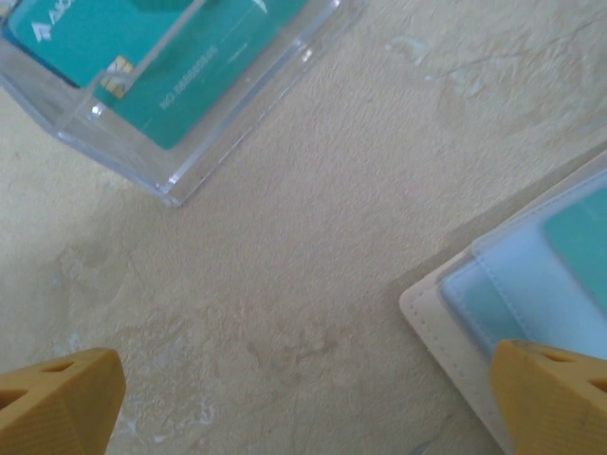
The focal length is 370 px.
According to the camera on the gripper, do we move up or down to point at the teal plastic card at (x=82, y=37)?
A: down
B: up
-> B: up
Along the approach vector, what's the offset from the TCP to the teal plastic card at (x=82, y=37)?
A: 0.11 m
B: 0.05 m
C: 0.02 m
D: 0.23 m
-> B: 0.05 m
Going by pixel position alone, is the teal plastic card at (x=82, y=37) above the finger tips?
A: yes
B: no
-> A: yes
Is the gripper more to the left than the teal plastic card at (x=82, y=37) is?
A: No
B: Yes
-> A: No
